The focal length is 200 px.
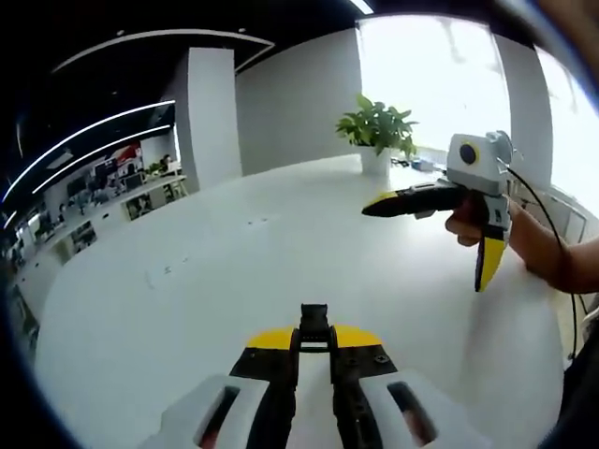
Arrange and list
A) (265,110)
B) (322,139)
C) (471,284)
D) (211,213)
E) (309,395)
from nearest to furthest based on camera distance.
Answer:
(309,395)
(471,284)
(211,213)
(322,139)
(265,110)

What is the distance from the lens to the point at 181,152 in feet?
6.346

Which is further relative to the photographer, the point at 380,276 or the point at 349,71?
the point at 349,71

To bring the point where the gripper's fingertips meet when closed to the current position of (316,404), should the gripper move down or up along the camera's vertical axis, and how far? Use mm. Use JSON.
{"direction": "down", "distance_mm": 85}

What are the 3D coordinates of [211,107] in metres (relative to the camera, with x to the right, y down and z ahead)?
(-1.084, -1.429, 1.680)

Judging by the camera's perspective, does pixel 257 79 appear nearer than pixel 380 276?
No

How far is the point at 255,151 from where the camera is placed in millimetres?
3175

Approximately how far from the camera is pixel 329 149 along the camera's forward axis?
7.909 feet

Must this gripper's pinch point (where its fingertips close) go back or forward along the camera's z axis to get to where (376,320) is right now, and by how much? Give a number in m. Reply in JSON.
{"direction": "forward", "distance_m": 0.063}

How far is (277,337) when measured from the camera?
0.307ft

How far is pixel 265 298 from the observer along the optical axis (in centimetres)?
22.9

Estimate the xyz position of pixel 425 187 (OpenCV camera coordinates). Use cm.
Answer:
(14.8, -6.0, 21.4)

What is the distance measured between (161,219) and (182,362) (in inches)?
22.60

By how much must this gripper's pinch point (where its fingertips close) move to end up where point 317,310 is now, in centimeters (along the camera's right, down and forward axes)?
(1.0, 0.6, 1.8)

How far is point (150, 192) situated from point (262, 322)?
12.225 feet

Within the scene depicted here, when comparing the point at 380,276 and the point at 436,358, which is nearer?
the point at 436,358

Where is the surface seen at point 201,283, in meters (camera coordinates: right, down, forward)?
(-0.156, 0.072, 0.255)

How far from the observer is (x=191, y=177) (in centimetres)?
200.0

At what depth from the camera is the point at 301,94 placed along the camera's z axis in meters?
2.241

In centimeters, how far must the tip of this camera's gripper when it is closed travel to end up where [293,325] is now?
8.2

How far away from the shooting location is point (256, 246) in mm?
339

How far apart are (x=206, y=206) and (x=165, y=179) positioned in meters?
2.071

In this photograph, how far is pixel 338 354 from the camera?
0.075m

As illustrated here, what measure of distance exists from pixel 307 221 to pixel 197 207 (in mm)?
423

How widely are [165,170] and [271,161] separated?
2247mm

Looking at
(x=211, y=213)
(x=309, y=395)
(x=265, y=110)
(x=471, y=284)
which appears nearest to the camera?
(x=309, y=395)

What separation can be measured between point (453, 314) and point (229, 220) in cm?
48.0
